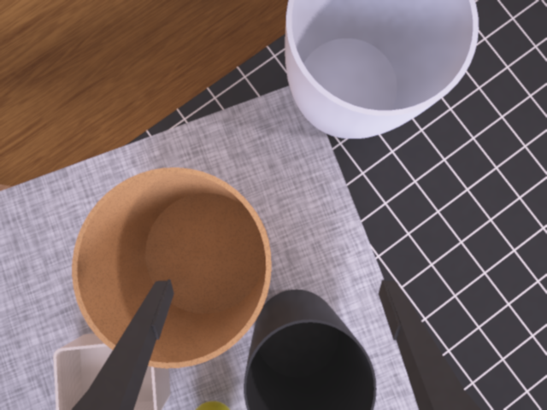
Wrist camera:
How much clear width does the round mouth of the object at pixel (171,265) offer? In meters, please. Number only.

0.11

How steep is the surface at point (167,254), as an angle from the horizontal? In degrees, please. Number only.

0

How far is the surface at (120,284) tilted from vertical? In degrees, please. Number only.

1

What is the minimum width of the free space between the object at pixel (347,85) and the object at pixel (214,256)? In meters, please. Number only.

0.08

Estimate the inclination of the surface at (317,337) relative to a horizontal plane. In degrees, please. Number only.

0

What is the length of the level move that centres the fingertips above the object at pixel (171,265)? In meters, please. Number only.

0.06

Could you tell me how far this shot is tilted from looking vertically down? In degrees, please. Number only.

4

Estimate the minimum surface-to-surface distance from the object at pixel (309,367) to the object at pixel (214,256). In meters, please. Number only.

0.01

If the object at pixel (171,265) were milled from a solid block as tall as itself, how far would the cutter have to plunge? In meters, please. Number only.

0.10

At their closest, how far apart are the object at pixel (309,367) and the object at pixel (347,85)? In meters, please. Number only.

0.13

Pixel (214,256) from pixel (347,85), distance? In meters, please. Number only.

0.20

